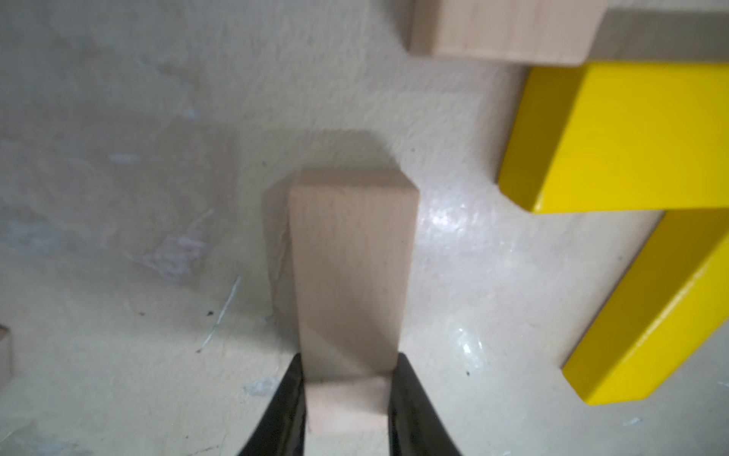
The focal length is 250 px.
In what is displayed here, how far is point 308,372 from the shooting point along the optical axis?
0.079m

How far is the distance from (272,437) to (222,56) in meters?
0.080

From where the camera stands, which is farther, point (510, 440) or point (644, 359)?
point (510, 440)

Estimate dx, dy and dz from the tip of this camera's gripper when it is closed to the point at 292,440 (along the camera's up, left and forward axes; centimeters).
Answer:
(-0.7, 1.8, -2.3)

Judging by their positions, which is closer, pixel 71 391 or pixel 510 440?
pixel 71 391

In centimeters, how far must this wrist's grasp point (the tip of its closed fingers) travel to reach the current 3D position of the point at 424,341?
2.8

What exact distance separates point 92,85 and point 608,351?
17.5cm

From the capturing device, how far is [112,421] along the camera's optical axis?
0.363 feet

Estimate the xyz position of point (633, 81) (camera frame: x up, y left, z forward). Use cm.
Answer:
(2.5, -5.2, 4.8)

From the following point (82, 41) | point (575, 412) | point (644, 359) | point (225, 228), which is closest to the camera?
point (82, 41)

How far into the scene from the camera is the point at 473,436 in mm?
147

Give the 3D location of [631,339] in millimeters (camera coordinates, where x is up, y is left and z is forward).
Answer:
(-39, -99, 91)

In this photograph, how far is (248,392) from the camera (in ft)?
0.356

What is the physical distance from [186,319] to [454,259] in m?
0.090

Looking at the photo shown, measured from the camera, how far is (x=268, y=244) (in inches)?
2.92

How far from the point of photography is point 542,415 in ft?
0.467

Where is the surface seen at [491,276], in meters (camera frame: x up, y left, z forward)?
(-0.017, -0.046, 0.087)

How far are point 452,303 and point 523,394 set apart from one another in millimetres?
82

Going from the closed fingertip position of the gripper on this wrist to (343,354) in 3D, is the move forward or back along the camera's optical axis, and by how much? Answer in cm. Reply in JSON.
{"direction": "back", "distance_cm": 1.9}

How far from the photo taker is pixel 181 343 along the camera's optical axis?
91 millimetres

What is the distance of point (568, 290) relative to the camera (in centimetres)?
9.3

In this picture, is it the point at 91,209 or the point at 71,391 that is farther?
the point at 71,391

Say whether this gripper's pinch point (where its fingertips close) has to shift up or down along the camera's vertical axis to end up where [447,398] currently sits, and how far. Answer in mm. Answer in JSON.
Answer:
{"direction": "down", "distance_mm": 29}

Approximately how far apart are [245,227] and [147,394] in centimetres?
9.0

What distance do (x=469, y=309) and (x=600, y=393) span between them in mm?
71

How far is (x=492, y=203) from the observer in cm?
7.2

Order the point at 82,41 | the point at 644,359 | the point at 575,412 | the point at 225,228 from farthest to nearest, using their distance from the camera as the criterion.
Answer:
the point at 575,412
the point at 644,359
the point at 225,228
the point at 82,41
